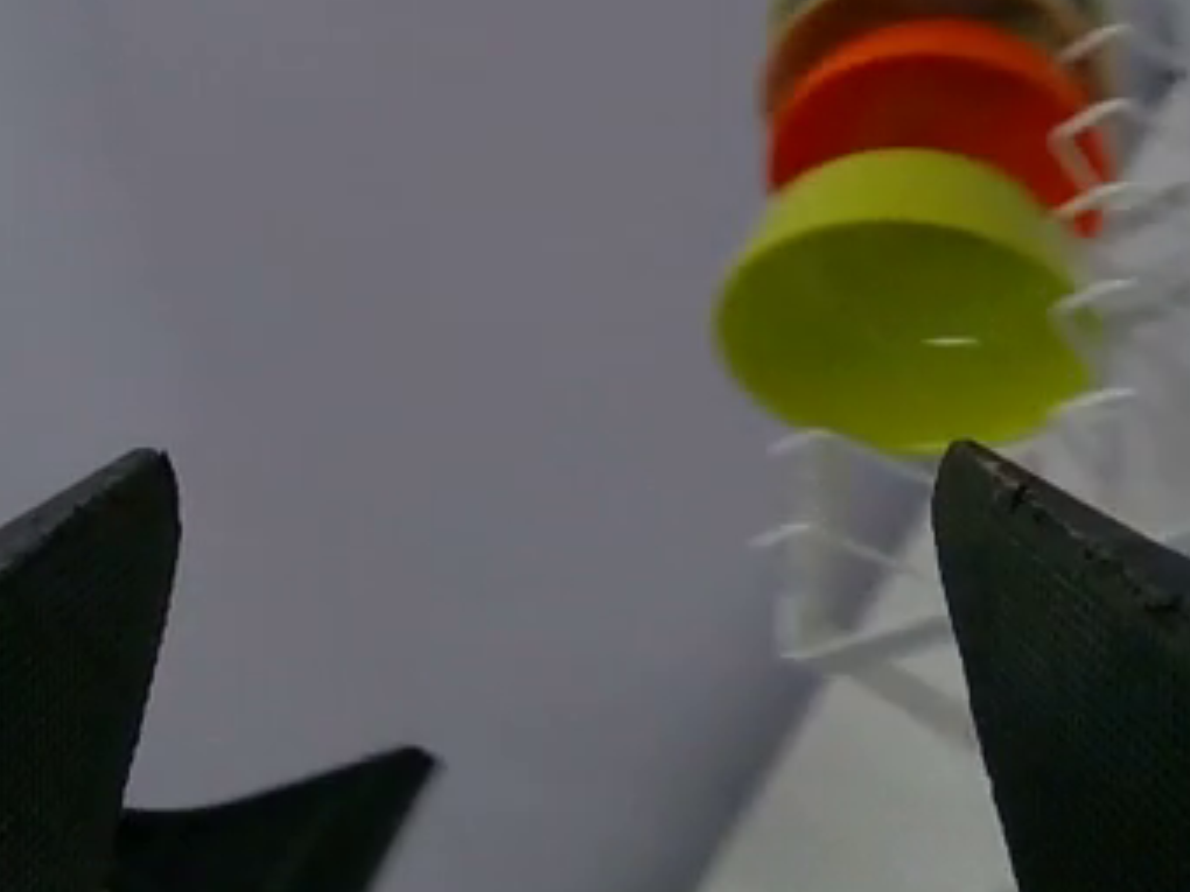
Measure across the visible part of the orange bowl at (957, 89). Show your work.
True size: about 8.5 cm
Edges: (788, 97), (1070, 121)
Size in the image = sqrt((1070 - 788)^2 + (121 - 97)^2) = 283 px
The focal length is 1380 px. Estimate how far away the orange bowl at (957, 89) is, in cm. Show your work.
Distance = focal length * true size / size in the image = 1380 * 8.5 / 283 = 41.4 cm
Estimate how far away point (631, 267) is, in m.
0.750
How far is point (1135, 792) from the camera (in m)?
0.098
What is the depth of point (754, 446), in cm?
78.8
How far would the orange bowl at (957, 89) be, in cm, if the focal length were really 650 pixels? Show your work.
Distance = focal length * true size / size in the image = 650 * 8.5 / 283 = 19.5 cm
